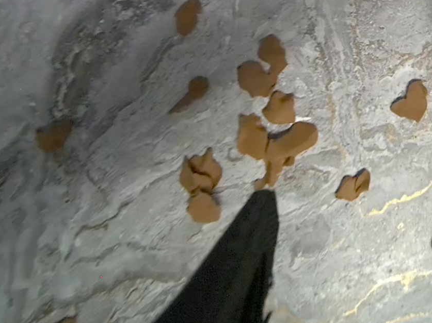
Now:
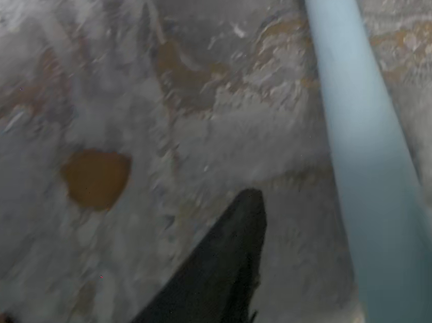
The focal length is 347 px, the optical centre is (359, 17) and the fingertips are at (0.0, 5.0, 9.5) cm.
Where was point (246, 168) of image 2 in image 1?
out of view
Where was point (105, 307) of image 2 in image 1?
[320, 32]
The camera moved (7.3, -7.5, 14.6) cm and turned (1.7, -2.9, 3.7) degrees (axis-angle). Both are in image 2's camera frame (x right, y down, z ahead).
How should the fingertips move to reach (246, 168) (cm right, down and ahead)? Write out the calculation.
Match in image 1: out of view, so can't triangulate
Estimated depth ≈ 12.4 cm
Right of the camera ≈ -4.1 cm
Down from the camera ≈ 5.1 cm
Offset = (right, down, depth) - fingertips = (-4.1, 5.1, 12.4) - (0.0, 5.0, 9.5) = (-4.1, 0.1, 2.9) cm
Between the fingers? no
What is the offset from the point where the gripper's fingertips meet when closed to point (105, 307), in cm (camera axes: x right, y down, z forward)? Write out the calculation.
Match in image 1: (320, 32)
Lens distortion: small
With the camera's turn undone = (320, 32) rotated by (-1.7, 2.9, -3.7) degrees = (339, 44)
Shift in y = 44 - 307 = -263 px
Pixels from centre = 44 - 17 = 27 px
Depth = (focal length × move down - pixels from centre × move ahead) / shift = (347 × (-7.5) - 27 × 14.6) / (-263) = (-2602.5 - 394.2) / (-263) = -2996.7 / (-263) = 11.4 cm
Right of the camera ≈ -8.4 cm
Down from the camera ≈ 9.0 cm
Offset = (right, down, depth) - fingertips = (-8.4, 9.0, 11.4) - (0.0, 5.0, 9.5) = (-8.4, 4.0, 1.9) cm
Between the fingers? no
